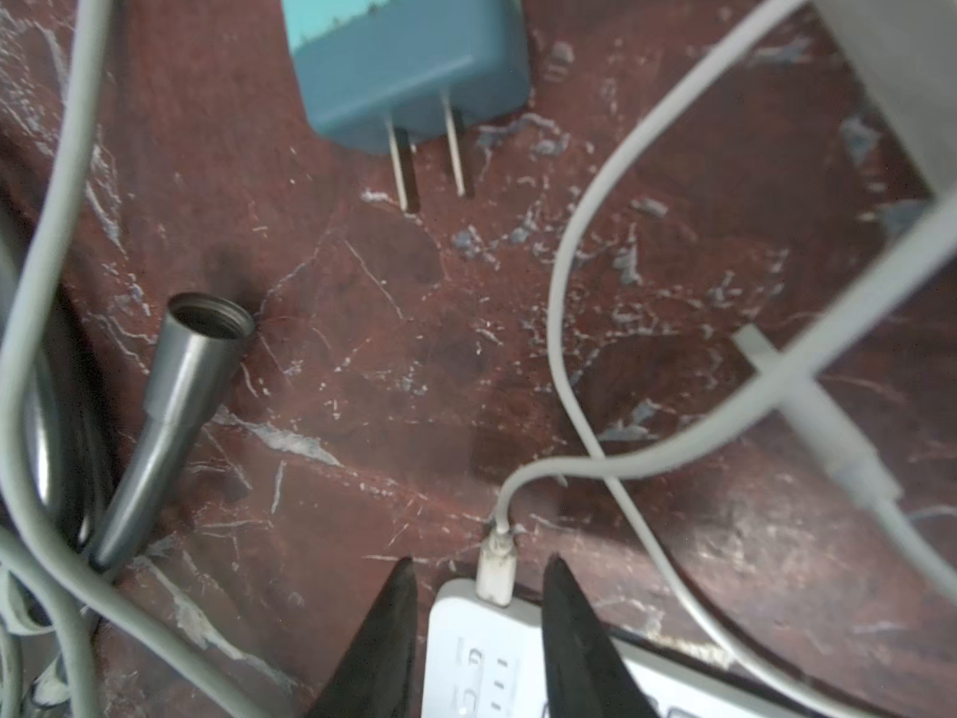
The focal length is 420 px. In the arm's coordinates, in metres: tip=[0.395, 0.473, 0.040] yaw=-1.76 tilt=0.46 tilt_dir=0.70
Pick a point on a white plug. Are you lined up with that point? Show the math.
White plug: pixel (494, 571)
Spot straight below the gripper: (505, 528)
Gap right in the image ≈ -0.002 m
Gap up in the image ≈ -0.011 m
Image right, in the arm's axes = (cos(yaw), sin(yaw)) = (cos(-1.76), sin(-1.76)) = (-0.188, -0.982)
Image up, in the arm's axes = (-sin(yaw), cos(yaw)) = (0.982, -0.188)
Move = gap right * image right + gap up * image up = -0.002 * (-0.188, -0.982) + (-0.011) * (0.982, -0.188) = (-0.010, 0.004) m
New position = tip + move = (0.395, 0.473) + (-0.010, 0.004) = (0.385, 0.477) m
Length of the move = sqrt((-0.010)^2 + 0.004^2) = 0.011 m
Lined up (within 0.02 m)? 0.011 < 0.02, so yes
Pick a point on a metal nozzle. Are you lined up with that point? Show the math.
Metal nozzle: pixel (176, 413)
Spot straight below the gripper: (505, 528)
Gap right in the image ≈ -0.094 m
Gap up in the image ≈ 0.025 m
Image right, in the arm's axes = (cos(yaw), sin(yaw)) = (cos(-1.76), sin(-1.76)) = (-0.188, -0.982)
Image up, in the arm's axes = (-sin(yaw), cos(yaw)) = (0.982, -0.188)
Move = gap right * image right + gap up * image up = -0.094 * (-0.188, -0.982) + 0.025 * (0.982, -0.188) = (0.042, 0.088) m
New position = tip + move = (0.395, 0.473) + (0.042, 0.088) = (0.437, 0.561) m
Length of the move = sqrt(0.042^2 + 0.088^2) = 0.098 m
Lined up (within 0.02 m)? 0.098 >= 0.02, so no
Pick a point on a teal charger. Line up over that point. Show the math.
Teal charger: pixel (408, 60)
Spot straight below the gripper: (505, 528)
Gap right in the image ≈ -0.011 m
Gap up in the image ≈ 0.099 m
Image right, in the arm's axes = (cos(yaw), sin(yaw)) = (cos(-1.76), sin(-1.76)) = (-0.188, -0.982)
Image up, in the arm's axes = (-sin(yaw), cos(yaw)) = (0.982, -0.188)
Move = gap right * image right + gap up * image up = -0.011 * (-0.188, -0.982) + 0.099 * (0.982, -0.188) = (0.099, -0.008) m
New position = tip + move = (0.395, 0.473) + (0.099, -0.008) = (0.494, 0.465) m
Length of the move = sqrt(0.099^2 + (-0.008)^2) = 0.099 m
Lined up before the move (within 0.02 m)? 0.099 >= 0.02, so no
